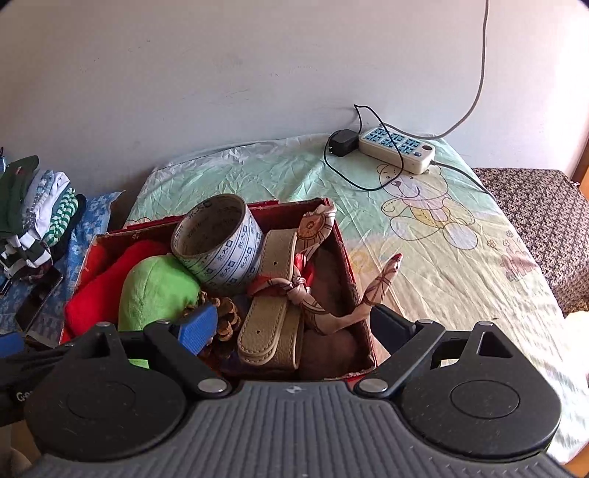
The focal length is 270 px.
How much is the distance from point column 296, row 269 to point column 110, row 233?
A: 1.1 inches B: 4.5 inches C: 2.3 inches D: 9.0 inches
D
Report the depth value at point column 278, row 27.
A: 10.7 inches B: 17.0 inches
B
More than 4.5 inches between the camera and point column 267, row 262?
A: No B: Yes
B
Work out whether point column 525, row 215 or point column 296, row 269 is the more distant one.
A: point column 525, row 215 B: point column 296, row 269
A
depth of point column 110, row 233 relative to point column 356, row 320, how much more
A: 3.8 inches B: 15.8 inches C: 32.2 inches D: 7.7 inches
A
